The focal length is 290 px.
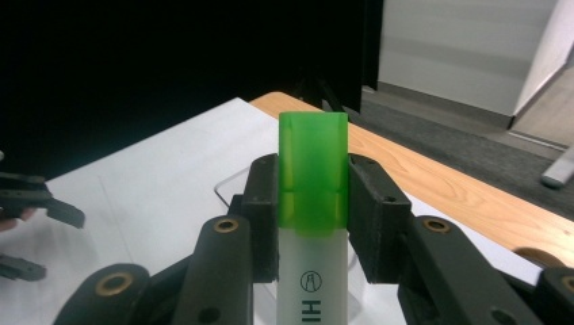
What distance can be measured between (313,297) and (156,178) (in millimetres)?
418

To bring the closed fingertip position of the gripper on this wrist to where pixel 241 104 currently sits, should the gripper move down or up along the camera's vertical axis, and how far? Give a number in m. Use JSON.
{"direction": "up", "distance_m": 0.130}

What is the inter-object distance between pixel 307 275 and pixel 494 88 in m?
1.676

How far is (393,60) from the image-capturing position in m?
1.737

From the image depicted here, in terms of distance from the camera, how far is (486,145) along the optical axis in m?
1.393

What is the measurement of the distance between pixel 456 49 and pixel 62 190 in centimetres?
165.3

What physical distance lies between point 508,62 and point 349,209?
161.7 centimetres

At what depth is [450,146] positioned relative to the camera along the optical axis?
1416 millimetres

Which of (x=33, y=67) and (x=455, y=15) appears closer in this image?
(x=33, y=67)

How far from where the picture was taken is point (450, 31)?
1.416 m

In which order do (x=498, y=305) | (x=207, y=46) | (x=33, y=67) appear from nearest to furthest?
(x=498, y=305)
(x=33, y=67)
(x=207, y=46)

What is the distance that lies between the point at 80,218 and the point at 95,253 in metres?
0.050

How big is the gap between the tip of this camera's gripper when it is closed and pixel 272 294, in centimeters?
20.5

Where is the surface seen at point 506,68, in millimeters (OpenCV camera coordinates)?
(996, -427, 1312)

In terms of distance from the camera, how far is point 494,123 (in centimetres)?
145.0

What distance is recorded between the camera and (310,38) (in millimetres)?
1418

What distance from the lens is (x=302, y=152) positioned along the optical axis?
0.307 feet

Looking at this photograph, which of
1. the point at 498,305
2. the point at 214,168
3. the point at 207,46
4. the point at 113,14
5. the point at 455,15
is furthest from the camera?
the point at 455,15

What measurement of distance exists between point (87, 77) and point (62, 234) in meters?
0.685

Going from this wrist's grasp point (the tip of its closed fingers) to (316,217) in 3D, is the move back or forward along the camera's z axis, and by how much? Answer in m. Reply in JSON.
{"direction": "back", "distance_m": 0.019}

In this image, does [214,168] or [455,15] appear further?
[455,15]

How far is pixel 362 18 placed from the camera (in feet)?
3.908

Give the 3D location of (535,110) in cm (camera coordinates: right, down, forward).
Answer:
(129.8, -27.5, 151.5)

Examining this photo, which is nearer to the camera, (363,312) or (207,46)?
(363,312)

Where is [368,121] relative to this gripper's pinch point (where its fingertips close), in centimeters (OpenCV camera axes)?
(46.7, -24.9, 156.9)

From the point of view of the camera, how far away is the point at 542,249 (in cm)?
29.5

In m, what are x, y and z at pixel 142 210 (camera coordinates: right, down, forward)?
(-0.198, 0.066, 0.405)
